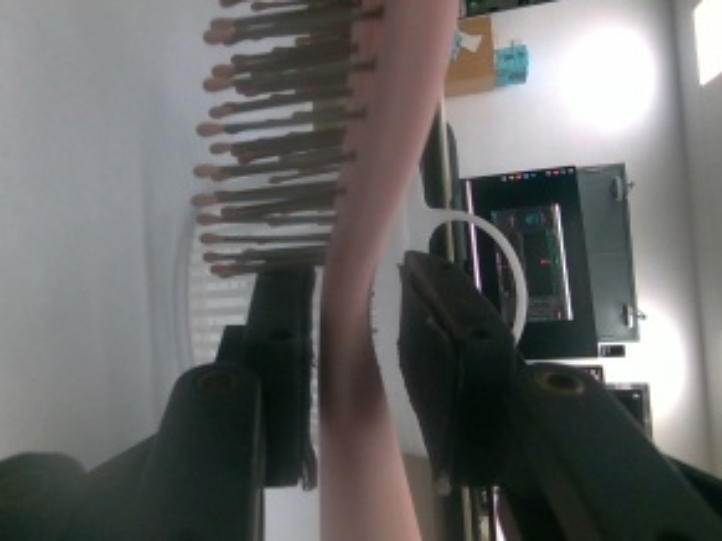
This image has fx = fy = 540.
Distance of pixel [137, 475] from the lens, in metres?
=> 0.059 m
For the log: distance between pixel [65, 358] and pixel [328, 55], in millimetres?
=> 125 mm
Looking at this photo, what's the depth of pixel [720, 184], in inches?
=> 133.7 in
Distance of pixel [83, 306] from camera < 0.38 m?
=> Yes
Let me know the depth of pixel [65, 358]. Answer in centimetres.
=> 15.4 cm
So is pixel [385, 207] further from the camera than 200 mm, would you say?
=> No
